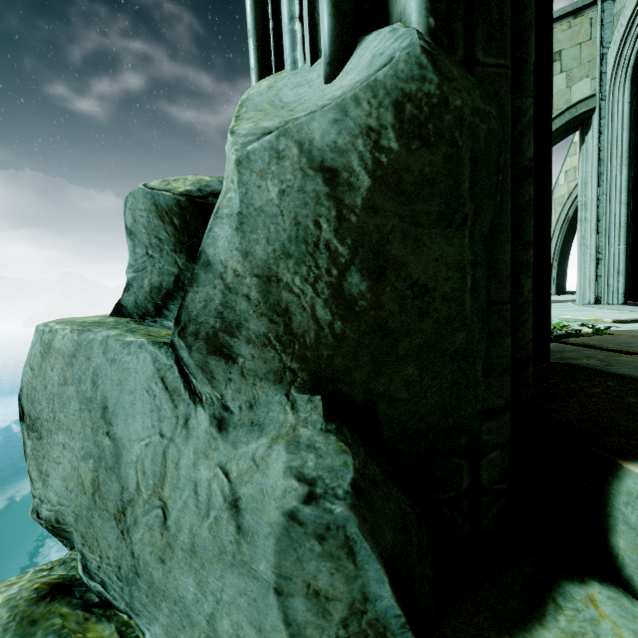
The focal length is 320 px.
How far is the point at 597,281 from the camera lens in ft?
23.6

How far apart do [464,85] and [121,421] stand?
1407mm

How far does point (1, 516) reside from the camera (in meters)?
34.8

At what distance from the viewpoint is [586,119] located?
7.07 meters

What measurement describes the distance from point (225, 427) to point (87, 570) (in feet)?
2.38

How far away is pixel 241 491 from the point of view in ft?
2.77

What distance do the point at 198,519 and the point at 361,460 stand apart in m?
0.49

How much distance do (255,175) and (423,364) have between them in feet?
2.32

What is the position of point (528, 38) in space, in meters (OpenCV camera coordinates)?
(0.69, -0.93, 1.06)

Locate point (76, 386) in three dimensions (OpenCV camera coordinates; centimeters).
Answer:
(-87, 24, 115)

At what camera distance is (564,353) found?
276 centimetres

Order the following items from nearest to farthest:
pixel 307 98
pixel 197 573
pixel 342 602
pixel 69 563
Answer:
pixel 342 602 → pixel 197 573 → pixel 307 98 → pixel 69 563

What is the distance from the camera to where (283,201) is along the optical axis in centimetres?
88

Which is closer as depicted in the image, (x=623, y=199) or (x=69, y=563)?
(x=69, y=563)

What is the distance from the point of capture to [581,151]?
24.0ft

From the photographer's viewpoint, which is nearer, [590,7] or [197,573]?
[197,573]

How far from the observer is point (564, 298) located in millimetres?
10016

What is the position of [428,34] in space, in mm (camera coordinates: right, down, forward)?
(293, -764, 856)

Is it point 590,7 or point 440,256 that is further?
point 590,7

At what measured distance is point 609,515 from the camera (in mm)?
874

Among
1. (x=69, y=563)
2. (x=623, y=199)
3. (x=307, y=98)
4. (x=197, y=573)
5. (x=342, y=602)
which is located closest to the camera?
(x=342, y=602)

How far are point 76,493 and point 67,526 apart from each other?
12cm

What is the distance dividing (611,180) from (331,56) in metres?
8.81
